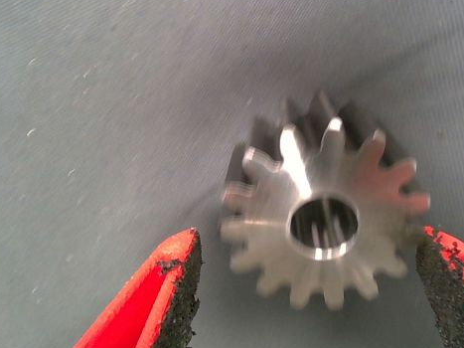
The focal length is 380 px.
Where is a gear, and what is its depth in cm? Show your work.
Pixel: (335, 199)
Edges: (290, 302), (345, 146)
Apparent size = √((345 - 290)² + (302 - 146)²) = 165 px
Physical size ≈ 3.9 cm
Distance = focal length · physical size / apparent size = 380 · 3.9 / 165 = 9.0 cm
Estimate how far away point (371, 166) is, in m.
0.082
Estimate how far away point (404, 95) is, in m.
0.113
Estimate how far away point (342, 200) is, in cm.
8.4
